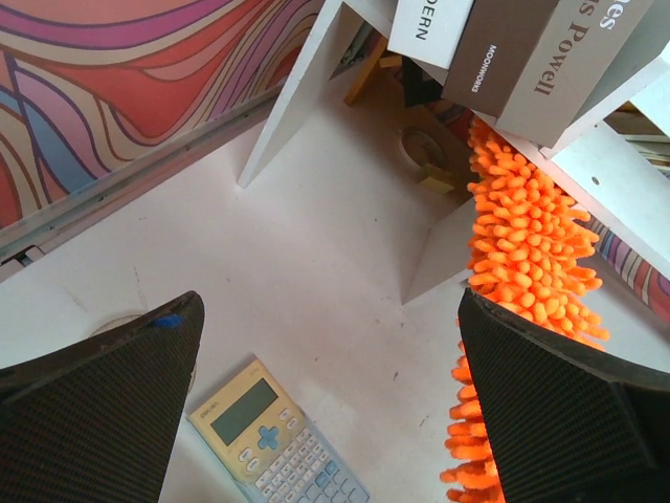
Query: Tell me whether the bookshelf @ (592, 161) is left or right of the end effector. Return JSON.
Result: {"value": "right"}
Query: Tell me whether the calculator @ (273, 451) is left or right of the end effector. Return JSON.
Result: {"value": "left"}
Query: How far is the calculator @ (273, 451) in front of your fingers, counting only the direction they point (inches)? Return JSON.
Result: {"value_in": 0.4}
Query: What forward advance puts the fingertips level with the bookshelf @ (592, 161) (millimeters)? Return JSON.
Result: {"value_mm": 197}
